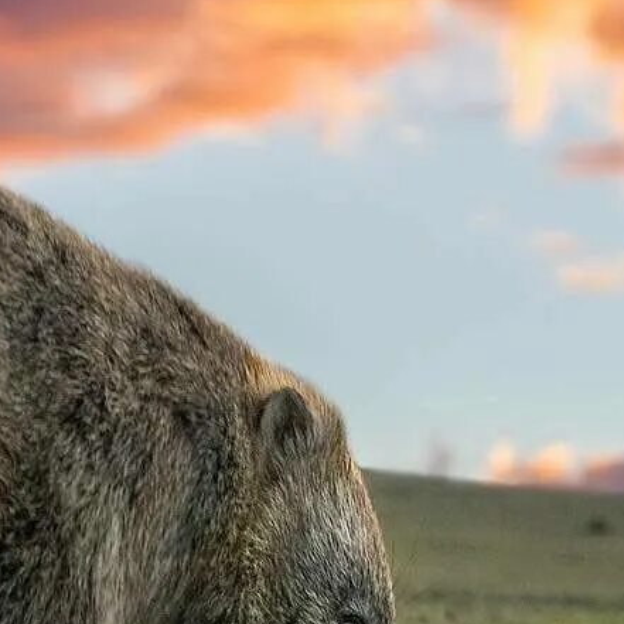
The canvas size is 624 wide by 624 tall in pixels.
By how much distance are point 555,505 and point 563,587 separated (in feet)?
45.4

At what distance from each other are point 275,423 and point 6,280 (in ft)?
4.94

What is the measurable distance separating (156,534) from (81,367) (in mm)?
763

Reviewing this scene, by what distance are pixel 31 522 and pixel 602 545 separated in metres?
27.4

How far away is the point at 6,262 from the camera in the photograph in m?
9.03

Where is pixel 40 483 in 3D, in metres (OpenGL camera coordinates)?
(-1.02, -0.64, -8.74)

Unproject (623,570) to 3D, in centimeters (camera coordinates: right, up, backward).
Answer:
(419, -349, -3174)

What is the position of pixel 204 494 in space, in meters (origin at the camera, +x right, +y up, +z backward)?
(-0.44, -0.75, -9.58)

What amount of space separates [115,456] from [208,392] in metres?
0.77

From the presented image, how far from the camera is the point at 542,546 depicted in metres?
34.5

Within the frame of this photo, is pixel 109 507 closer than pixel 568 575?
Yes

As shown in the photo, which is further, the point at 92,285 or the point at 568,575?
the point at 568,575

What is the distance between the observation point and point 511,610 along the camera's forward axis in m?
24.5

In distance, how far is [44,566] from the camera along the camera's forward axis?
8.76m

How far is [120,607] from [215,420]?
3.27 ft

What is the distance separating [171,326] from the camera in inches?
389

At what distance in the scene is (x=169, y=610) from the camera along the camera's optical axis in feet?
31.2

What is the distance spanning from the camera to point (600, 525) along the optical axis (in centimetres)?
3879

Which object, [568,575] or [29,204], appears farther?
[568,575]

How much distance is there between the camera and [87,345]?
30.1ft

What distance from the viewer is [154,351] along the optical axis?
9605 millimetres
